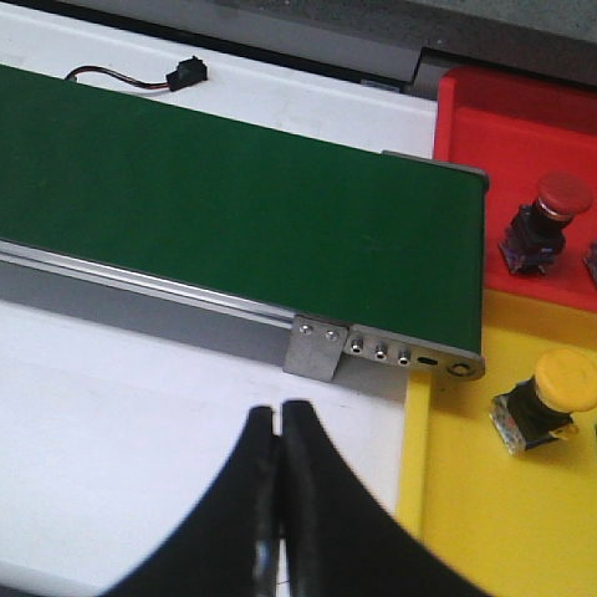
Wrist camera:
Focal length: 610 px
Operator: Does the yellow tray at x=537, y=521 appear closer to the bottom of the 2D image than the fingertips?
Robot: Yes.
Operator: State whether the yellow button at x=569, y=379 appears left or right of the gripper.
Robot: Going by the photo, right.
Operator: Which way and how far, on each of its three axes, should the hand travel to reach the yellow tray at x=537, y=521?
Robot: 150 millimeters right, 188 millimeters down and 195 millimeters forward, gripper frame.
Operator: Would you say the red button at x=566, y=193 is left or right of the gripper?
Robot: Right for the red button at x=566, y=193.
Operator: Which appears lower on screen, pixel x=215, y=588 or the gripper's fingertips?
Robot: Pixel x=215, y=588 is lower in the picture.
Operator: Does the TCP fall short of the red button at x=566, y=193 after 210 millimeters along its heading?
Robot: Yes.
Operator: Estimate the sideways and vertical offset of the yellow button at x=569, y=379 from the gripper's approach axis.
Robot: Aligning the claw with the yellow button at x=569, y=379 in the gripper frame takes 156 millimeters right and 96 millimeters down.
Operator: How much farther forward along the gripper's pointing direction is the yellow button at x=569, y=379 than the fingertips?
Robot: Around 200 millimeters to go.
